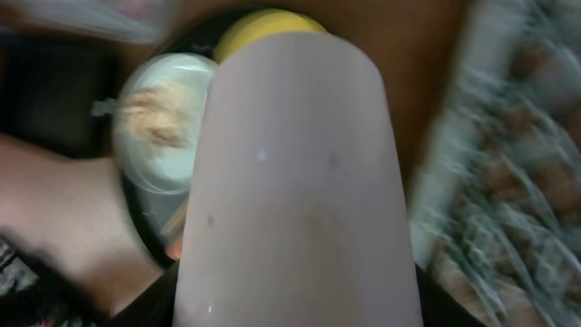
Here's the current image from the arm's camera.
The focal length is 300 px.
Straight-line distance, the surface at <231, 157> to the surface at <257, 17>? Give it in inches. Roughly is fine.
14
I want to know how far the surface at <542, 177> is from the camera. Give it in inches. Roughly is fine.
10
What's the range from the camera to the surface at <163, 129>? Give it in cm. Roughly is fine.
41
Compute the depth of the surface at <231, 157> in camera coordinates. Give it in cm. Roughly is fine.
7
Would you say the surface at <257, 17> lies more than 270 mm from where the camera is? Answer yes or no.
yes
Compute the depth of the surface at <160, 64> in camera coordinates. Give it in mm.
417
